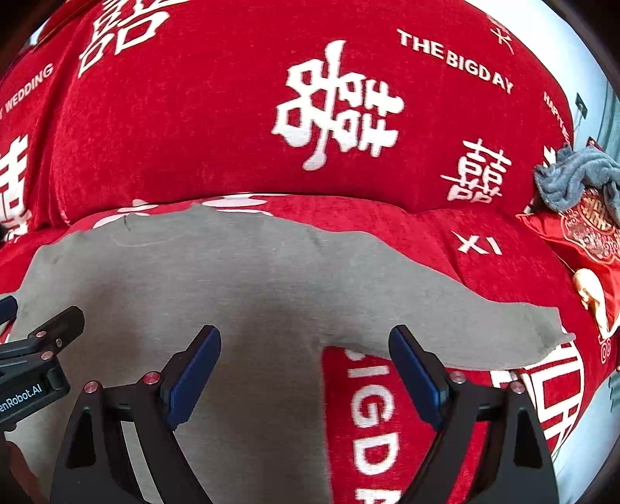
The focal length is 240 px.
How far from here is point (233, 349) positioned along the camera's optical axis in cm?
17.1

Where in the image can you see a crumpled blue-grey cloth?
(573, 174)

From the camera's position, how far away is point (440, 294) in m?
0.23

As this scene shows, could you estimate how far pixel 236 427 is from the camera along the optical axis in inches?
5.07

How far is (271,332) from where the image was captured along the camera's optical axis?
0.603 ft

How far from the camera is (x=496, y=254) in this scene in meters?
0.33

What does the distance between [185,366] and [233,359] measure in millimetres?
95

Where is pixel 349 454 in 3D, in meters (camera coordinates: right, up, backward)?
(0.031, -0.131, -0.124)

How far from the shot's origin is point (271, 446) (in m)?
0.12

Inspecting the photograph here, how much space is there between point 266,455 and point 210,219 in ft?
0.90

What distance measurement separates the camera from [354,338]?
18.5 cm

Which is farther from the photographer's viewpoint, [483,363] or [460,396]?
[483,363]

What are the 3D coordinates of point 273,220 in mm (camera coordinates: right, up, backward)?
(-39, 57, -299)

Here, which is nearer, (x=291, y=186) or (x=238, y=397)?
(x=238, y=397)

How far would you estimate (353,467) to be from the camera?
0.383ft

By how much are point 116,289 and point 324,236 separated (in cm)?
24.9

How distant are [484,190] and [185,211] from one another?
1.878ft

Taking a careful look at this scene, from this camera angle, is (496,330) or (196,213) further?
(196,213)
